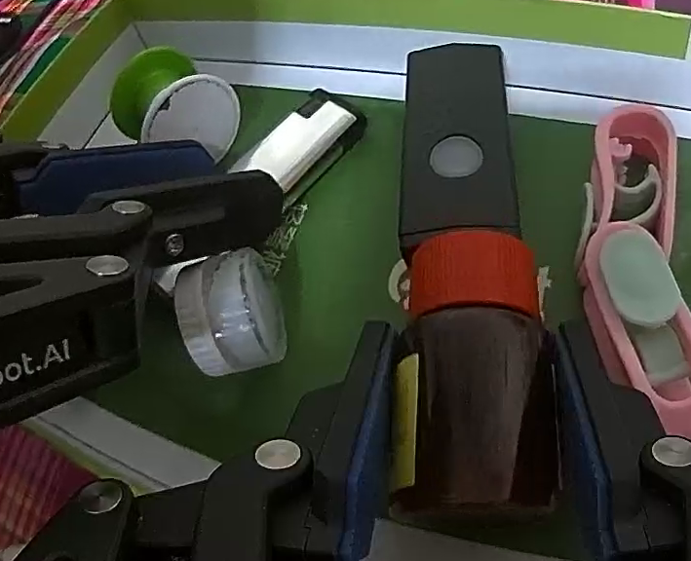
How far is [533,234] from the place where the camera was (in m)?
0.147

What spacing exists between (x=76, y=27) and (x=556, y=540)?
0.289 metres

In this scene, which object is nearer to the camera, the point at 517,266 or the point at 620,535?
the point at 620,535

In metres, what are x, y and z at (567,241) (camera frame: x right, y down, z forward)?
(0.056, -0.009, 0.143)

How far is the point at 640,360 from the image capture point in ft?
0.346

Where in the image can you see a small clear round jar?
(230, 316)

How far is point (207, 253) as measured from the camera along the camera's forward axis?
0.137 m

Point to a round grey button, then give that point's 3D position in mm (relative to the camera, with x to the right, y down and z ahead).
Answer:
[456,140], at (26, -33, 139)

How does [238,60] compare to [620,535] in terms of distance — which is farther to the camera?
[238,60]

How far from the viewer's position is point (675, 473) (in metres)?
0.067

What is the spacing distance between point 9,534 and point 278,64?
0.580 ft

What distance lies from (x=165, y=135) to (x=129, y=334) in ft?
0.270

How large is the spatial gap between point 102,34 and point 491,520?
0.672 feet

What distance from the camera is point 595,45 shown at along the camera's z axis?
0.146 m

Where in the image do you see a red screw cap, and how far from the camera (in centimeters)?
(475,275), 10.5 centimeters

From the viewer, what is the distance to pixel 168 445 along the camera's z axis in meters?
0.143

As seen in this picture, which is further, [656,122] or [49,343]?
[656,122]

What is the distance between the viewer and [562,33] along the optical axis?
5.81 inches

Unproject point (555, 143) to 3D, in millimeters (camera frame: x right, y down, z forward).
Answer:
(59, -38, 158)

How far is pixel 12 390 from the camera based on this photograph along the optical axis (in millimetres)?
84
